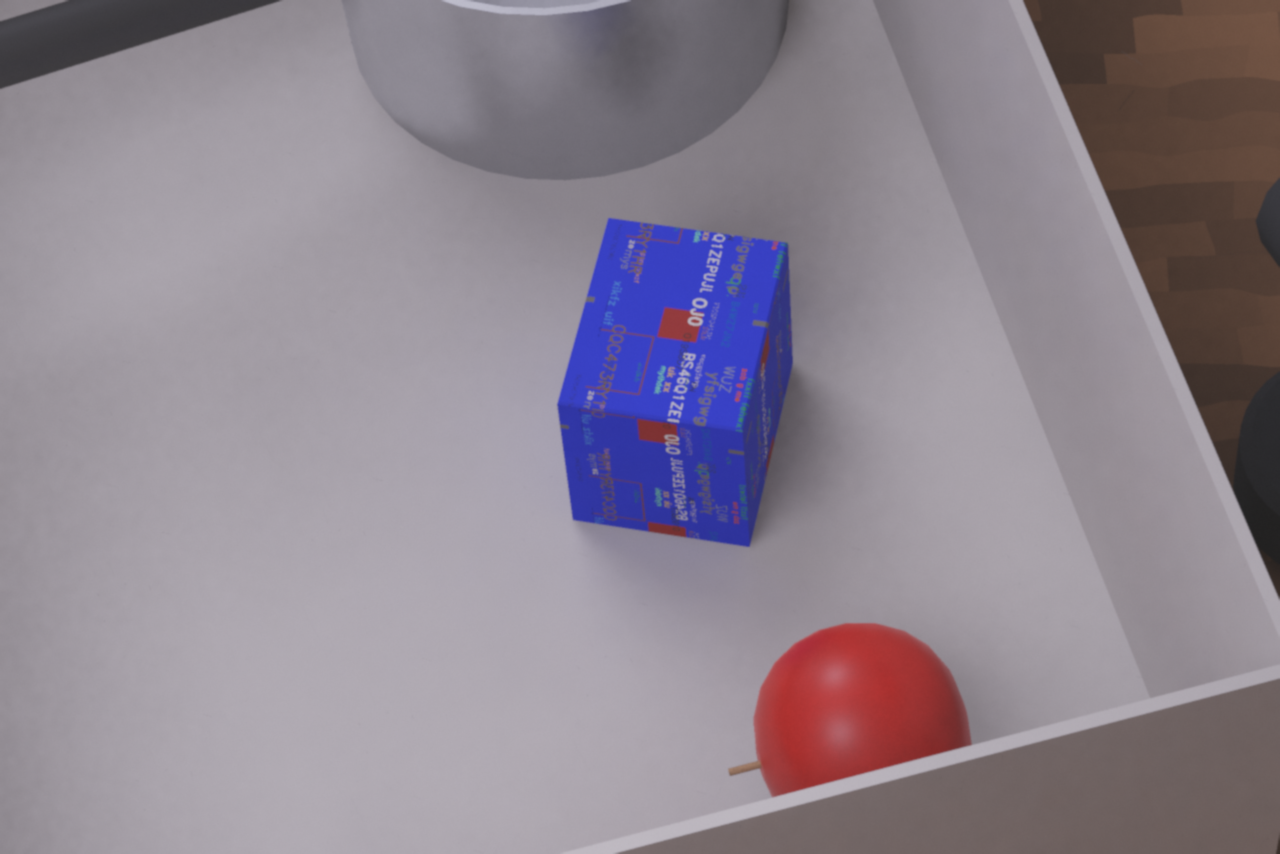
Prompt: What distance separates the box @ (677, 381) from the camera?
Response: 1.20 m.

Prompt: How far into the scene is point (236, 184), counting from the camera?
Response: 1.35 m.

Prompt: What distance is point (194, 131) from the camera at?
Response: 1.36 m.

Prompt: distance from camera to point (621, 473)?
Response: 1.23 m.

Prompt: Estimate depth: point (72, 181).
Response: 1.35 m.

